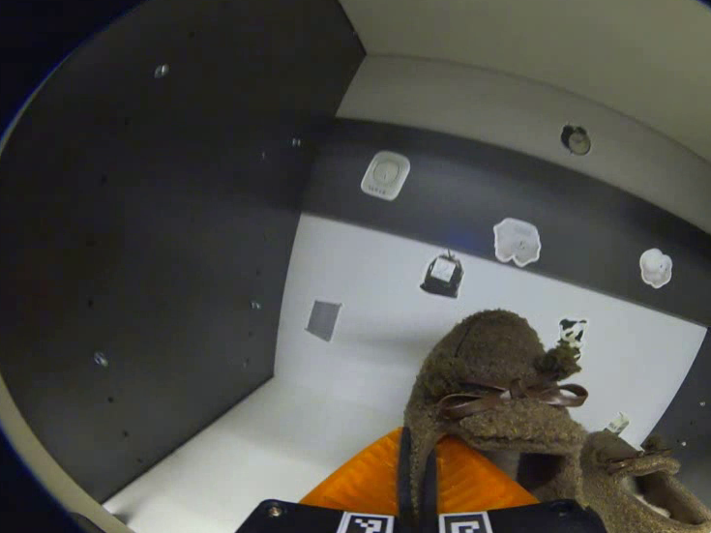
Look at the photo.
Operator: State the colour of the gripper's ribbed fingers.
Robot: The gripper's ribbed fingers are orange.
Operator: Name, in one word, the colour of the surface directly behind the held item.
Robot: White
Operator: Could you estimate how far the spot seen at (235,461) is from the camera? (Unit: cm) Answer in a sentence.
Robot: The spot seen at (235,461) sits 18.2 centimeters from the camera.
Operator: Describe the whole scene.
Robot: A gripper with orange fingers holds a fuzzy brown shoe with a bow, and a similar shoe is next to it at the lower right. Behind them is a white wall with a dark horizontal band, dotted with small stickers or cut-out pictures. A large dark panel stands on the left.
